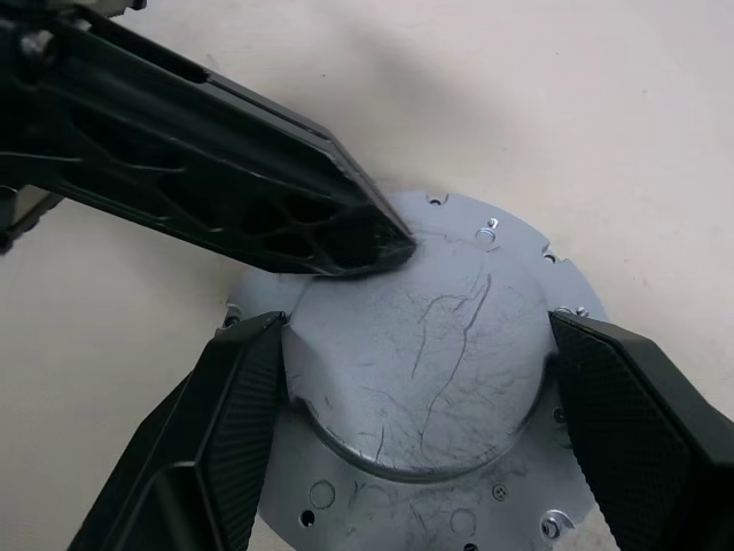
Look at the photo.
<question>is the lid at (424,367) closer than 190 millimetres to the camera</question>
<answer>Yes.</answer>
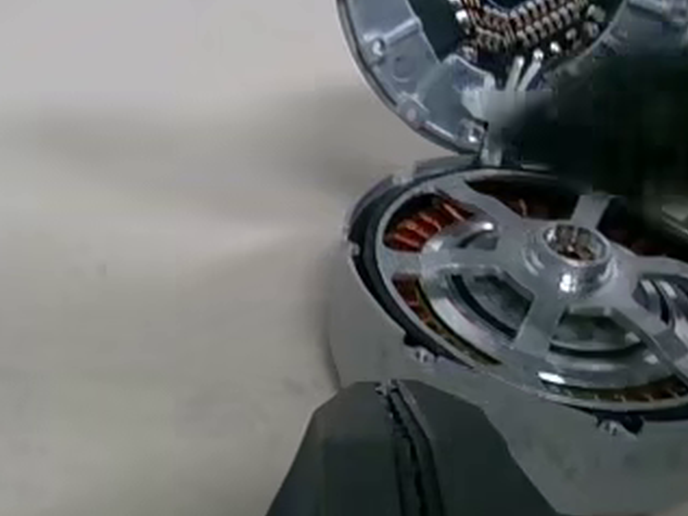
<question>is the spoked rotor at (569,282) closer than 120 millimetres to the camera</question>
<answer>No.</answer>
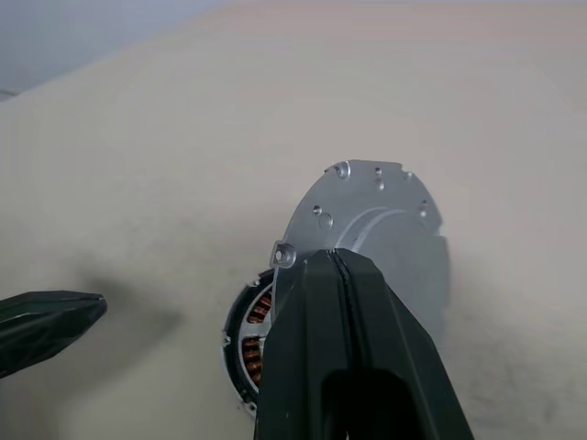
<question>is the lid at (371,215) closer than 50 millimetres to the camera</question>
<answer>No.</answer>
